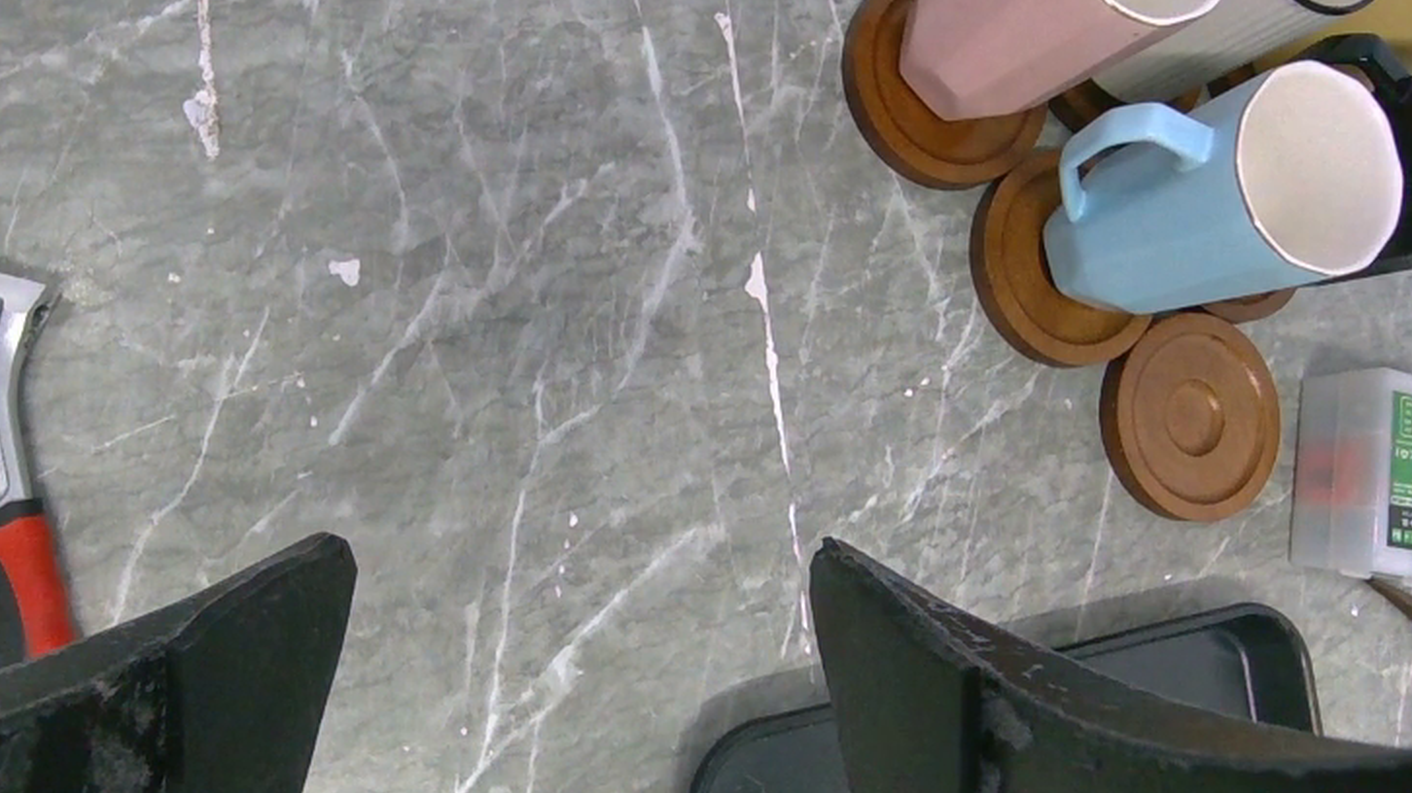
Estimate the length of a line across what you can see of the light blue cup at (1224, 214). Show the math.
True size ~ 7.6 cm
Edge pixels: (1198, 109), (1244, 294)
Apparent size = sqrt((1244 - 1198)**2 + (294 - 109)**2) = 191 px
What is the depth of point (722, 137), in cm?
38.1
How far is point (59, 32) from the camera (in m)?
0.312
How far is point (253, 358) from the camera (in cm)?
32.4
